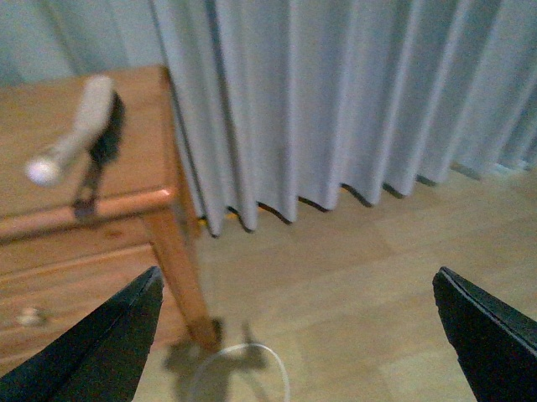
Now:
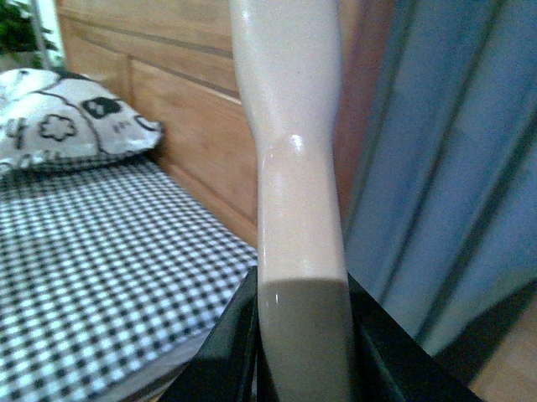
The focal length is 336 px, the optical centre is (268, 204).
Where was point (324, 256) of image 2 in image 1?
moved
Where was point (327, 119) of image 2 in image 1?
moved
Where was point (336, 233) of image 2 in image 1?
moved
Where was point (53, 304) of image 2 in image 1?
out of view
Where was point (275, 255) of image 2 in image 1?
moved
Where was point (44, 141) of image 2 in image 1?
out of view
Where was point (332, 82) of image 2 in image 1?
moved
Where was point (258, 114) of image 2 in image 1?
moved
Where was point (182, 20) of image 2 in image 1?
out of view
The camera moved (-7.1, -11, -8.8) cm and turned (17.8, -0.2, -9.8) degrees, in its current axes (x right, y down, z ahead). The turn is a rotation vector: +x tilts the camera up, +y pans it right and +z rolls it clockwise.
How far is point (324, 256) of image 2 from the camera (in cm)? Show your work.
In image 1: it moved, so can't triangulate
Depth ≈ 8.1 cm
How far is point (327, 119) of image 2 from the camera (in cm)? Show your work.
In image 1: it moved, so can't triangulate
Depth ≈ 10.2 cm
